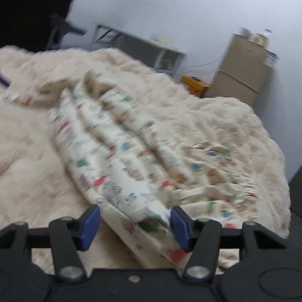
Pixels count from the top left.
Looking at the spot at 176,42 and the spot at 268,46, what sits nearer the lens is the spot at 268,46.
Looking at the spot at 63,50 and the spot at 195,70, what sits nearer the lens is the spot at 63,50.
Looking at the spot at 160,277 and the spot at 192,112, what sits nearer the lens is the spot at 160,277.
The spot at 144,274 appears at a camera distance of 0.06 metres.
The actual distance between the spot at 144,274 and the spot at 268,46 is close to 2.16 metres.
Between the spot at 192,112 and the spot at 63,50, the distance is 0.95 metres.
